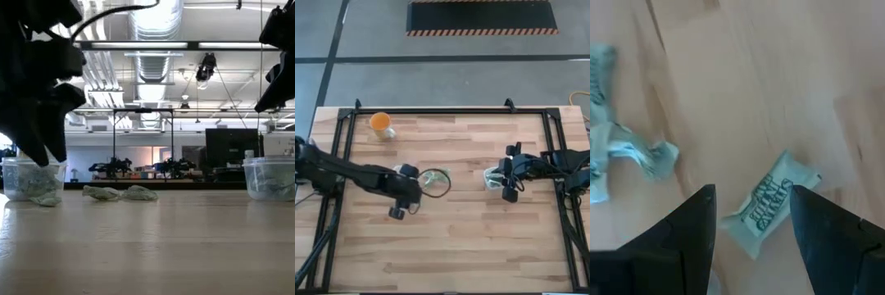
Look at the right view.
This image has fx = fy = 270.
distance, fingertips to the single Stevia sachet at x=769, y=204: 1.8 inches
